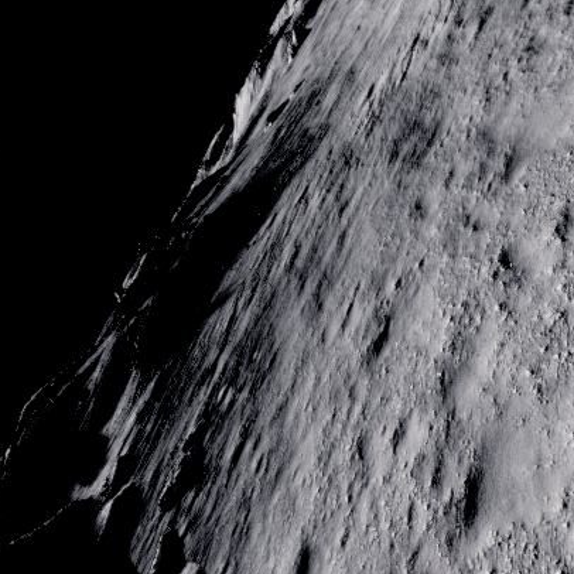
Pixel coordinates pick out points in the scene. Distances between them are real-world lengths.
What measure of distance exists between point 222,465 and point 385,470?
291 inches

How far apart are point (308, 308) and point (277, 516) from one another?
19.3 feet

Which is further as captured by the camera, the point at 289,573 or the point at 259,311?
the point at 259,311

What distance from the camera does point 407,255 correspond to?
9.87 m

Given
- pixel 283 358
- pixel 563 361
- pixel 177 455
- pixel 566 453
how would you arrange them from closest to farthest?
pixel 566 453 → pixel 563 361 → pixel 283 358 → pixel 177 455

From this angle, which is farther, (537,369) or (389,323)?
(389,323)

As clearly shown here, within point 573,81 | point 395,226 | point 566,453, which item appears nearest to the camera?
point 566,453

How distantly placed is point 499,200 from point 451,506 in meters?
5.18

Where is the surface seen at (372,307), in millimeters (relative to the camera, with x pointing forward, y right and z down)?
(10160, 1979, 466)

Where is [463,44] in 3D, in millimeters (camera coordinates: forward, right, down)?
(13047, 5318, -7307)

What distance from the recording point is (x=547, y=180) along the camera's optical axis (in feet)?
22.4

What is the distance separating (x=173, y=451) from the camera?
17.9 metres

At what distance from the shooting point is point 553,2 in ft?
30.6

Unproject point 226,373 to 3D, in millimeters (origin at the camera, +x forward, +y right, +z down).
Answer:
(17275, -2157, 3239)

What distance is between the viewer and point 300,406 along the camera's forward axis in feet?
36.2

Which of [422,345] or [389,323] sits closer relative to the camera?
[422,345]

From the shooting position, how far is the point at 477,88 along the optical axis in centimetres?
1077

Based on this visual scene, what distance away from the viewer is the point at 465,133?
10181 millimetres

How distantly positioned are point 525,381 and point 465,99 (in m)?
8.33

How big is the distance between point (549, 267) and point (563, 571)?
3.70 m

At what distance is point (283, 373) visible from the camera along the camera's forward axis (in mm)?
12910

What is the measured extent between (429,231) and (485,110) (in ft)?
10.3

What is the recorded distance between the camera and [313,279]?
47.7ft
